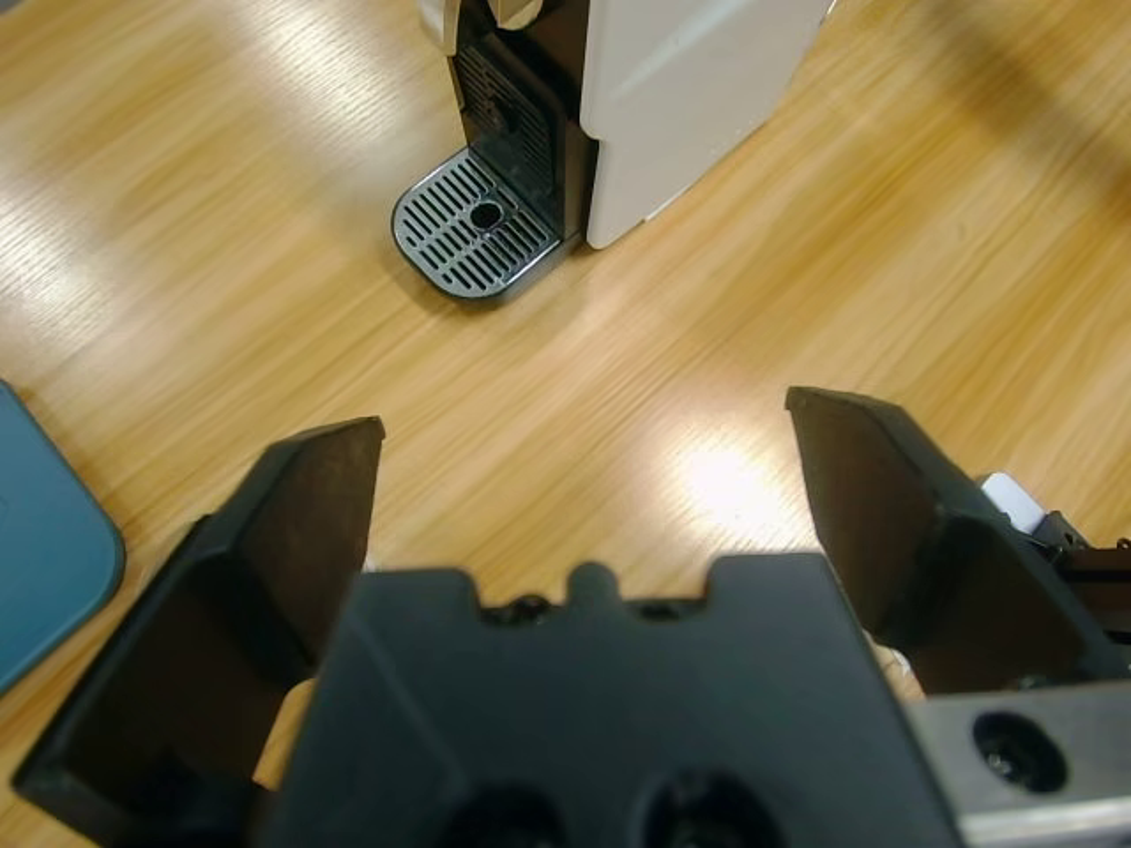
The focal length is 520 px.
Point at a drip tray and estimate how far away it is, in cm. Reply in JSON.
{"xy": [465, 228], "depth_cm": 30.9}
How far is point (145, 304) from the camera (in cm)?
30.8
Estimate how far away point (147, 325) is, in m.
0.306
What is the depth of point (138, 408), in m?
0.297
